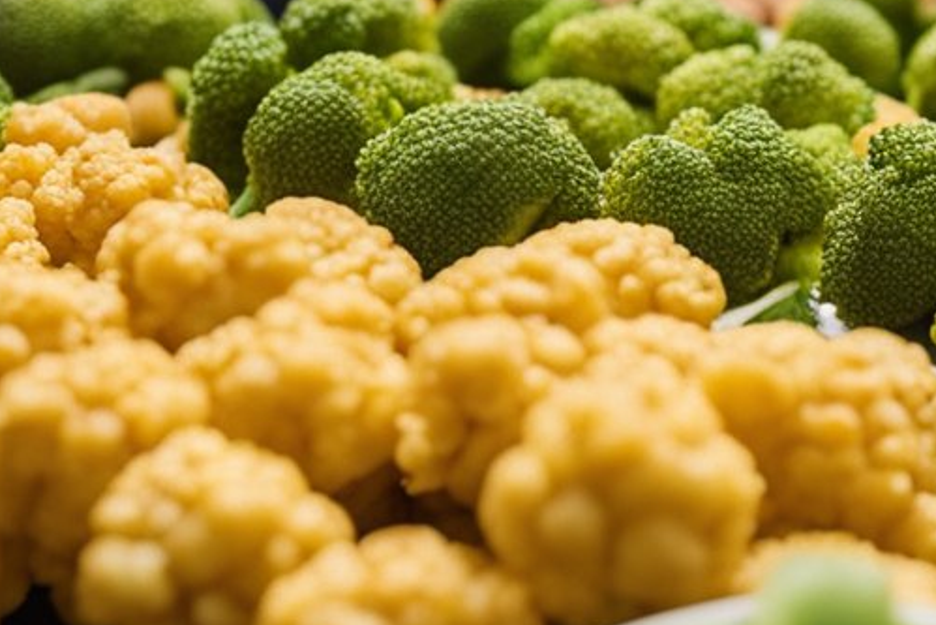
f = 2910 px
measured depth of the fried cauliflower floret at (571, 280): 57.7 cm
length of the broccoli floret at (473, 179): 5.4 cm
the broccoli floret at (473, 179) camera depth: 66.0 cm
